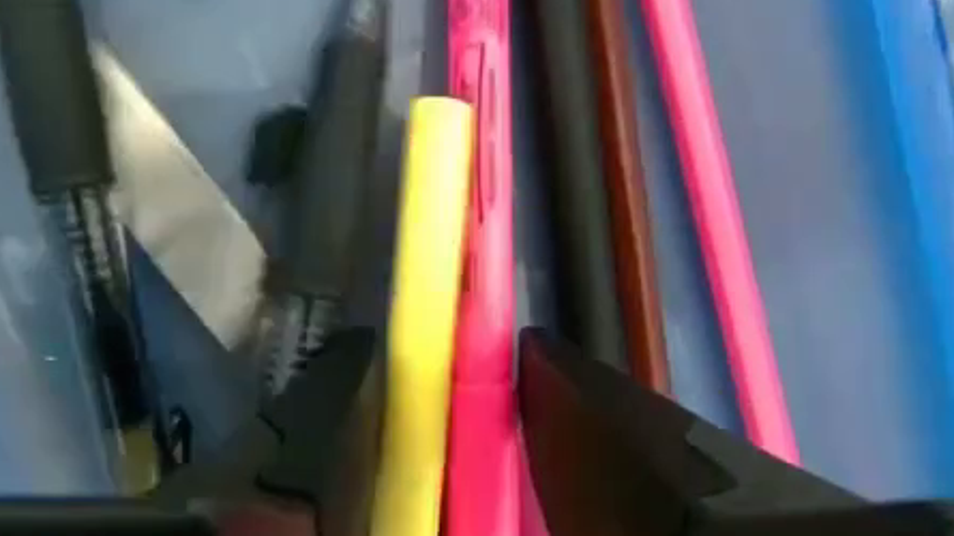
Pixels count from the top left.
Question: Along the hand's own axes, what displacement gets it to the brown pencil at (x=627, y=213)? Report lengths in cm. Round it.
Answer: 3 centimetres right, then 2 centimetres up, then 1 centimetre forward

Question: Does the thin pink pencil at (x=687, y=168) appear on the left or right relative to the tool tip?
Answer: right

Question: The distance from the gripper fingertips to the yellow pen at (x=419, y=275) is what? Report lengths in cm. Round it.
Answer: approx. 2 centimetres

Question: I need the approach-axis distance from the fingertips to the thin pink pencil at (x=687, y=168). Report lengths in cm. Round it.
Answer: approx. 2 centimetres

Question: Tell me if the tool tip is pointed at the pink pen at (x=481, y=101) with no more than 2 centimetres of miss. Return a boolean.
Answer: false

